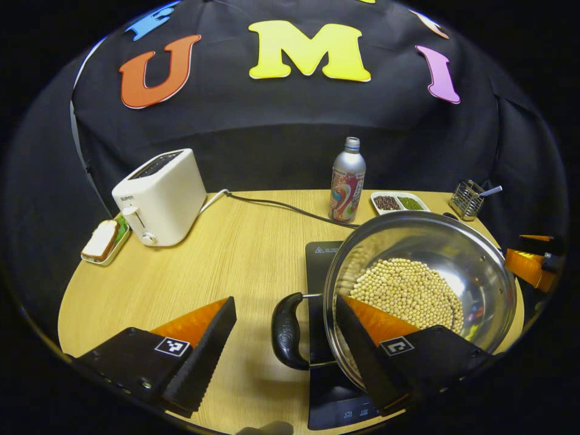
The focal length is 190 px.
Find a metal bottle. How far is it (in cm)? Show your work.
Pixel: (347, 180)
Edge pixels: (331, 177), (364, 182)
Span in the image = √((364 - 331)² + (182 - 177)²) = 33 px
Physical span ≈ 6.0 cm
Distance = focal length × physical span / span in the image = 190 × 6.0 / 33 = 34.5 cm
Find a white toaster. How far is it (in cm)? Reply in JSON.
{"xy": [161, 196], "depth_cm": 29.1}
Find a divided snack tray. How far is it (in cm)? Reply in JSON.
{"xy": [395, 203], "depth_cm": 40.2}
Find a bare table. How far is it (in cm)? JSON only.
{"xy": [176, 284], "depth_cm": 27.4}
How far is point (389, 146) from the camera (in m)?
0.479
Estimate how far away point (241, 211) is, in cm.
44.0
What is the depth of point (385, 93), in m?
0.372
